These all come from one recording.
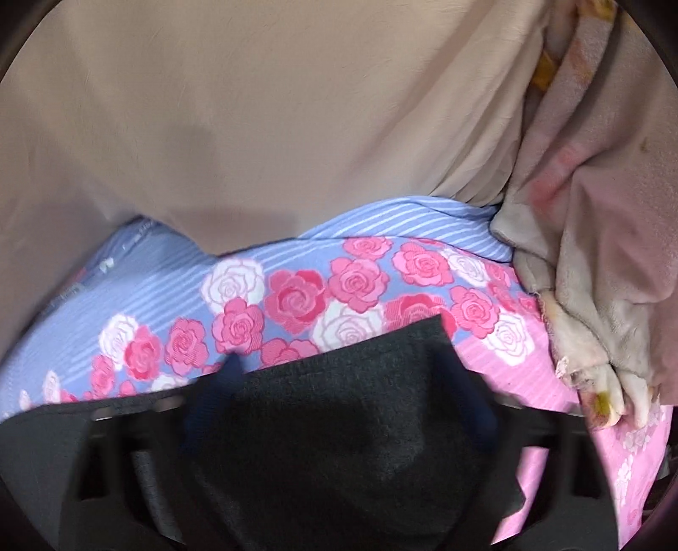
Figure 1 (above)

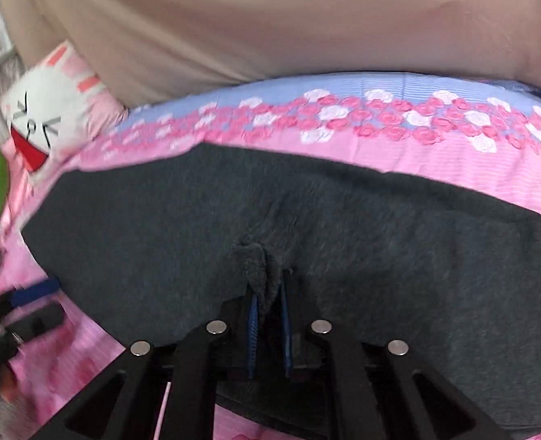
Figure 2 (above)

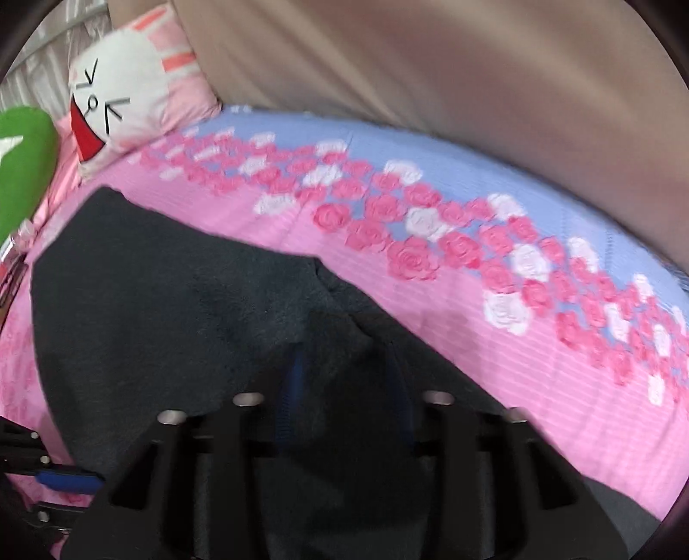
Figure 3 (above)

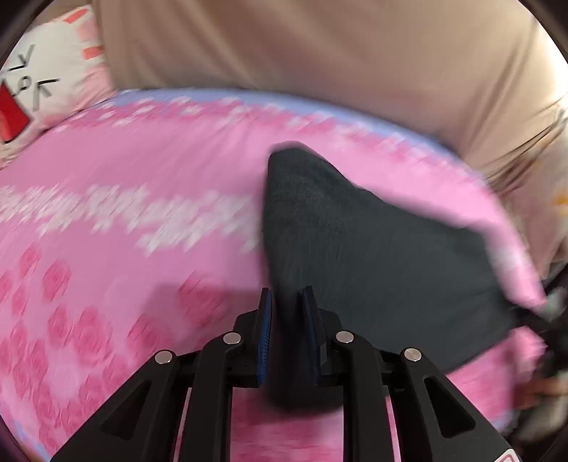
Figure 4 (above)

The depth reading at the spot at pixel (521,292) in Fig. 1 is 0.16 meters.
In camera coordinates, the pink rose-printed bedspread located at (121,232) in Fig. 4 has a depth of 0.16 meters.
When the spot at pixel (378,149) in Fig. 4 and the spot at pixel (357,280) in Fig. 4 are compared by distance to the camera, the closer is the spot at pixel (357,280) in Fig. 4.
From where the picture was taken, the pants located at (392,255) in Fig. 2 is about 0.13 meters away.
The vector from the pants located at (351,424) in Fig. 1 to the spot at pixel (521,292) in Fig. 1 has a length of 0.15 meters.
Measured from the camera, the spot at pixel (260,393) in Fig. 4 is 0.11 meters away.
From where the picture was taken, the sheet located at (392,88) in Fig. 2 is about 0.29 meters away.
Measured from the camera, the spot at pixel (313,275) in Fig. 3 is 0.14 meters away.
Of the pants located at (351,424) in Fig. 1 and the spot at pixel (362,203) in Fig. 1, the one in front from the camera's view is the pants located at (351,424) in Fig. 1.
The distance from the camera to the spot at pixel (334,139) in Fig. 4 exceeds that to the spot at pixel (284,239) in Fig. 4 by 0.18 meters.
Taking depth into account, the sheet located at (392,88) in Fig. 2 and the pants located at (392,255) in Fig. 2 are 0.28 meters apart.
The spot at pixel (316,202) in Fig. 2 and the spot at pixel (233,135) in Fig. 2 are 0.17 meters apart.
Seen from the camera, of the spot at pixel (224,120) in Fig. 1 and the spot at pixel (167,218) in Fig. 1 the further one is the spot at pixel (167,218) in Fig. 1.
